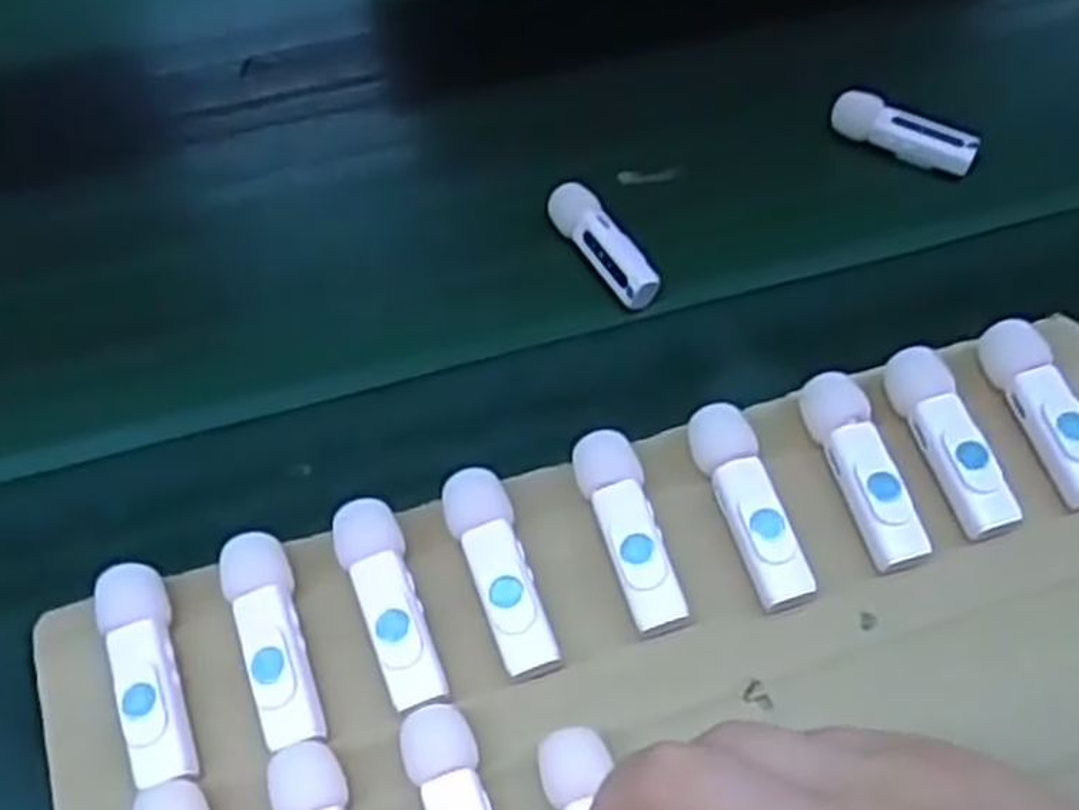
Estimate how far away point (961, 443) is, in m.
0.322
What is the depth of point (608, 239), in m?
0.428
